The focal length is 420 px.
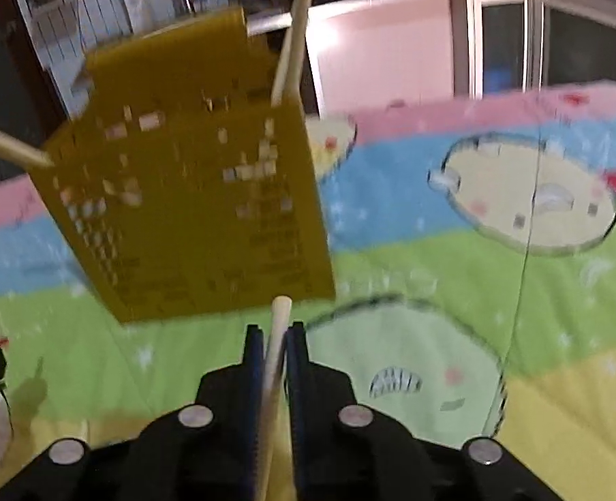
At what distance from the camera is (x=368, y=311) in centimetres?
24.3

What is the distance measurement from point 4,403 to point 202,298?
0.542 feet

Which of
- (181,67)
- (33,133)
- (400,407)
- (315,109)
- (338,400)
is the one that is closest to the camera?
(338,400)

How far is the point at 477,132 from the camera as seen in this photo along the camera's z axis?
1.154 feet

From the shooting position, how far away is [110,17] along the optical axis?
119.9 cm

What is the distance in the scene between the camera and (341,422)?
0.08m

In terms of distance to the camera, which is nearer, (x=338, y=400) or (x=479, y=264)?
(x=338, y=400)

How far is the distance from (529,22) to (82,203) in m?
1.60

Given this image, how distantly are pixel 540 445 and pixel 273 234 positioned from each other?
0.583 feet

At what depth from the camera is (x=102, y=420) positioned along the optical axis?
8.24 inches

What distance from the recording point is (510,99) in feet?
1.29

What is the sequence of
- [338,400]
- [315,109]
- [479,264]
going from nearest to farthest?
[338,400] < [479,264] < [315,109]

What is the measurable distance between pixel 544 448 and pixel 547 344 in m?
0.06

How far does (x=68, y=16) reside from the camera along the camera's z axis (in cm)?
113.2

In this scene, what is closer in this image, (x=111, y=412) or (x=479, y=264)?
(x=111, y=412)

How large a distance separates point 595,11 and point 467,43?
480mm

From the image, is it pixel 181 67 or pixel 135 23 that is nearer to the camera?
pixel 181 67

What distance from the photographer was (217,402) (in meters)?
0.08

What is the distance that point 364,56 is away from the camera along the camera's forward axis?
45.37 inches

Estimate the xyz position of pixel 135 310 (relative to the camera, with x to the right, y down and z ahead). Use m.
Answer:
(-0.113, 0.041, 0.258)

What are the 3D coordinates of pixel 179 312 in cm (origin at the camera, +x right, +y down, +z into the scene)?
(-8.2, 4.1, 26.0)

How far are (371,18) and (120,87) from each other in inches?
42.16

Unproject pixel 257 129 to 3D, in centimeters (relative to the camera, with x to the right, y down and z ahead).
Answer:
(-2.2, -5.5, 18.6)
